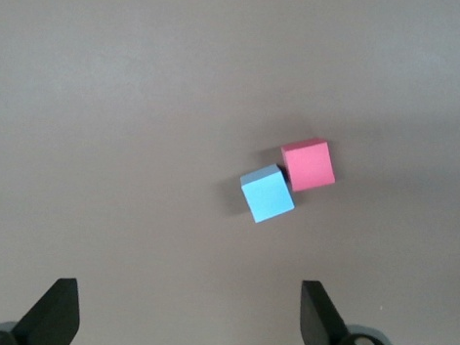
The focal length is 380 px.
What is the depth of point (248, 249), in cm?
62.4
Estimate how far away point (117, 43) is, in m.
0.574
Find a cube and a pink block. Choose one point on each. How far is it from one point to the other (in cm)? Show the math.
Cube: at (265, 189), depth ≈ 54.4 cm
Pink block: at (306, 157), depth ≈ 53.5 cm
Gap in the image plane ≈ 7.2 cm
Depth gap = 54.4 - 53.5 = 0.9 cm
Straight-line distance = √(gap in the image plane² + depth gap²) = √(7.2² + 0.9²) = 7.3 cm
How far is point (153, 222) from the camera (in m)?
0.621
